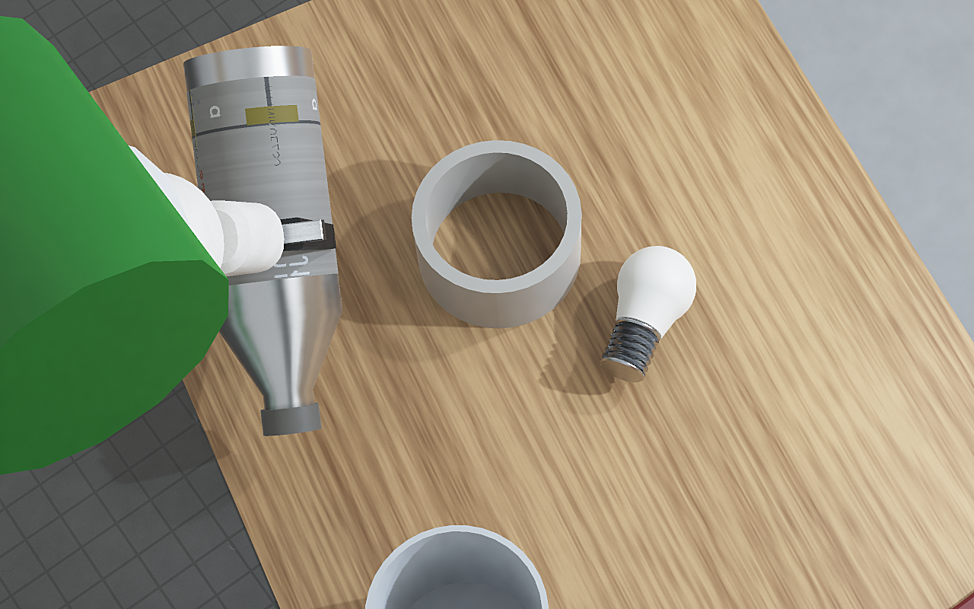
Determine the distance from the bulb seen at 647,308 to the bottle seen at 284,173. Roughly 20.4 centimetres.
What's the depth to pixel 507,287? Roughly 94.0 centimetres.
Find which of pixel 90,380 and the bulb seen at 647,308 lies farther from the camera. The bulb seen at 647,308.
